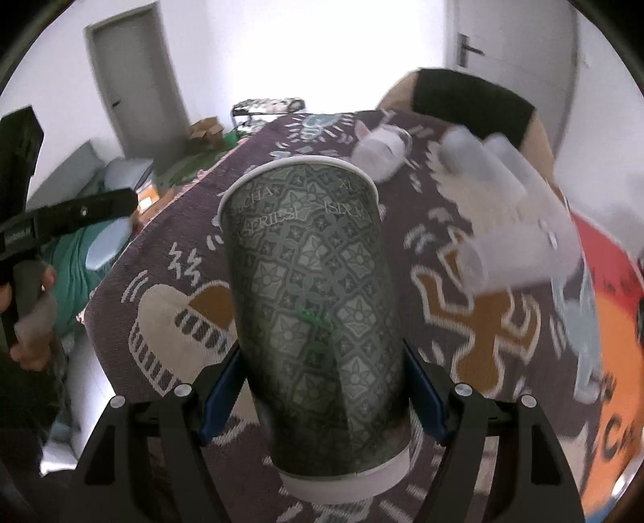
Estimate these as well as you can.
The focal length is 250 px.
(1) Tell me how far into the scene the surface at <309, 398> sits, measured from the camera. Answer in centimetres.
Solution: ~7.3 centimetres
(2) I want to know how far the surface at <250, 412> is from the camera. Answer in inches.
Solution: ~7.0 inches
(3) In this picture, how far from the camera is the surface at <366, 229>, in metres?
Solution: ~0.092 metres
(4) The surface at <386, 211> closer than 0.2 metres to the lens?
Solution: no
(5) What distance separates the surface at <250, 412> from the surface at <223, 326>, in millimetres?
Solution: ~89 millimetres
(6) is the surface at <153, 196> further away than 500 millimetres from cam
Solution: yes
